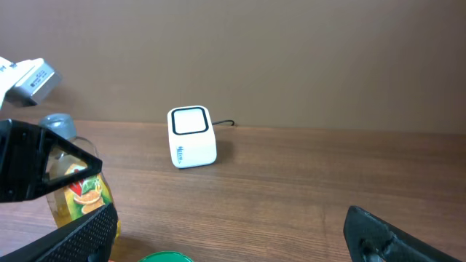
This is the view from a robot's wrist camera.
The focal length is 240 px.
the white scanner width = 8.7 cm.
